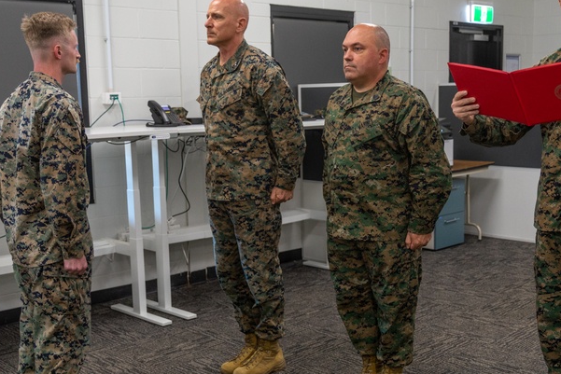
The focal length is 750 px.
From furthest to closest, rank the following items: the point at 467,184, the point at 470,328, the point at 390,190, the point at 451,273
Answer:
1. the point at 467,184
2. the point at 451,273
3. the point at 470,328
4. the point at 390,190

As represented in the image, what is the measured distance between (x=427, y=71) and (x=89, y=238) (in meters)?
4.65

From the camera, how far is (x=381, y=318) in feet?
8.84

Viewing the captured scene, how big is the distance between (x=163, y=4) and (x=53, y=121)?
2.57 meters

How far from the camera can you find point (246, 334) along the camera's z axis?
10.7 feet

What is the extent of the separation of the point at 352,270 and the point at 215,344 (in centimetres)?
123

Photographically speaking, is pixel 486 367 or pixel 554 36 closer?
pixel 486 367

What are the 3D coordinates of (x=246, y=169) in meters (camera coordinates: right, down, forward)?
(-0.13, -0.07, 3.01)

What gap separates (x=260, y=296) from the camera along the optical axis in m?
3.08

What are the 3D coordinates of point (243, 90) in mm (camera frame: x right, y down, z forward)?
(-148, -386, 3001)

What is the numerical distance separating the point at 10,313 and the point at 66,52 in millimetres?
2158

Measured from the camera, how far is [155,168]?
159 inches

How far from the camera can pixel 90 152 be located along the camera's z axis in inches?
175

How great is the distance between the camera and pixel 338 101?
2728 millimetres

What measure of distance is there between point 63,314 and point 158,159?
1647 mm

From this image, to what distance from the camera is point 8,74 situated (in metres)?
4.13

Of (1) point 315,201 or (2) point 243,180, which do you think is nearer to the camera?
(2) point 243,180

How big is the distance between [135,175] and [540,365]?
226 centimetres

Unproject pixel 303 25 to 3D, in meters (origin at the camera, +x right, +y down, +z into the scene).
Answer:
(0.18, -1.20, 5.60)

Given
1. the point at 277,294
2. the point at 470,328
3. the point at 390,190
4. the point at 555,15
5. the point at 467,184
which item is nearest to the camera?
the point at 390,190

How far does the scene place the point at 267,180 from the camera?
303 cm

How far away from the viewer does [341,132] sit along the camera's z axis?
2663 mm
